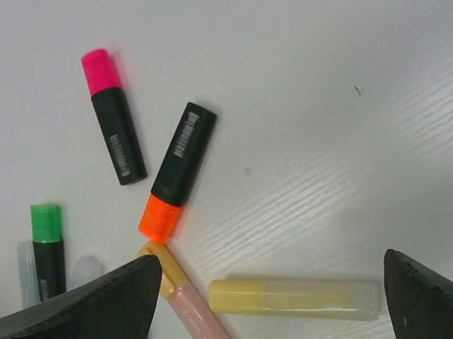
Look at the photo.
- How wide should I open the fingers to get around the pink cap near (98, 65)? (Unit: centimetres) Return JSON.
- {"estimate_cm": 2.4}
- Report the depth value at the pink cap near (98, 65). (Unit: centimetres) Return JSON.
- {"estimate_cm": 29.5}
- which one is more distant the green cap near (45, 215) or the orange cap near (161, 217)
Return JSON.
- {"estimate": "green cap"}
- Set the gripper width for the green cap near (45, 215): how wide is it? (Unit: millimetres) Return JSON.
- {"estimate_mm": 24}
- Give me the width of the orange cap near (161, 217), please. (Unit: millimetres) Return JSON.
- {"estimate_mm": 25}
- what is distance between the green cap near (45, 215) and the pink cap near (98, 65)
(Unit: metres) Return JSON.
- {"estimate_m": 0.139}
